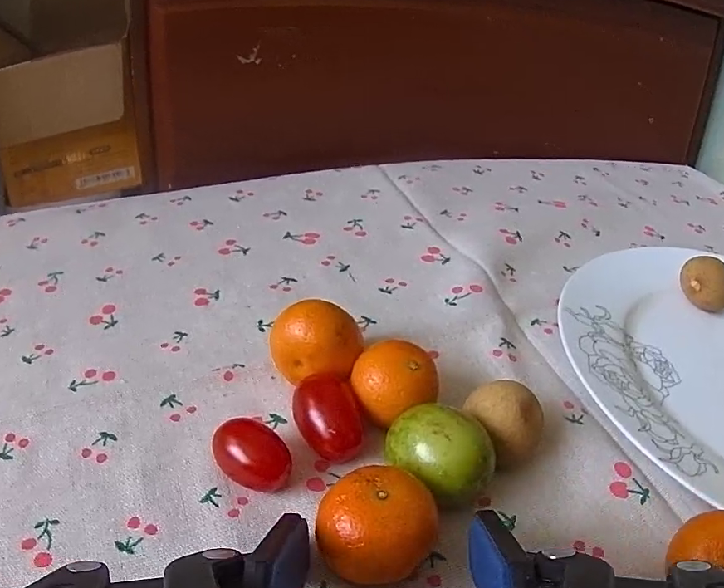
Range to point (51, 341)? (Unit: centimeters) A rough figure will do. Don't use digits.
twenty-four centimetres
Range to point (487, 69)? (Unit: centimeters) A rough figure will do. Don't use digits.
forty centimetres
Range to point (294, 4)? (Unit: centimeters) A rough figure will do. Don't use digits.
thirty-five centimetres
